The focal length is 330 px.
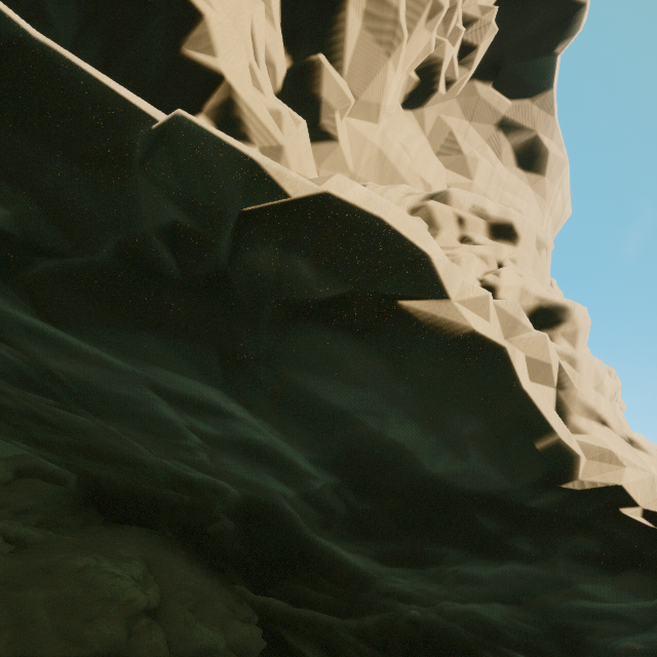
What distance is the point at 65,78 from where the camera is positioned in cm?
231

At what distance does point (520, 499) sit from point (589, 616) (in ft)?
12.0

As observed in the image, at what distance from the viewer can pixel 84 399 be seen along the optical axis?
5250 millimetres

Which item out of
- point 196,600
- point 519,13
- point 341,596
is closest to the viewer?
point 196,600

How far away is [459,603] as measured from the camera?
7973mm

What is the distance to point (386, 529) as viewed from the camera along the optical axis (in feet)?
18.5

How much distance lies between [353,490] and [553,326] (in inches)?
192

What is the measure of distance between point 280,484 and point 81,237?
18.5 feet

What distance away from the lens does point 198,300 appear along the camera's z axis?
308 cm

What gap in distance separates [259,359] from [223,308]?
0.71 meters

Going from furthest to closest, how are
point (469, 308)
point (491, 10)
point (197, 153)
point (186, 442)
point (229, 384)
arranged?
point (491, 10) > point (186, 442) > point (229, 384) > point (469, 308) > point (197, 153)

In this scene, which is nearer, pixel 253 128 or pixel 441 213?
pixel 441 213

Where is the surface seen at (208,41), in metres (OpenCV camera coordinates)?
(-2.80, -6.71, 7.69)

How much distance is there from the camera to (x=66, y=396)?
204 inches

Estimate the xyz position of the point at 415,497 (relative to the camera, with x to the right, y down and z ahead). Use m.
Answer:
(1.46, 2.84, 5.52)

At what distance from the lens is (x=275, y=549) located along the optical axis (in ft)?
27.5

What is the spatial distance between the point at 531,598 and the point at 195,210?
8.97 m

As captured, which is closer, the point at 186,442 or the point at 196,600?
the point at 186,442

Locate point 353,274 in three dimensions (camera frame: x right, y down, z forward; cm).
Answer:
(22, -47, 288)

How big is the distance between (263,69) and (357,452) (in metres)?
10.8

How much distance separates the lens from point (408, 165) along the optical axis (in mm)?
15773

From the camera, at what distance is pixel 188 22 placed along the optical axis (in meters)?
7.63

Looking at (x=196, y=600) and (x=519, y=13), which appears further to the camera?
(x=519, y=13)
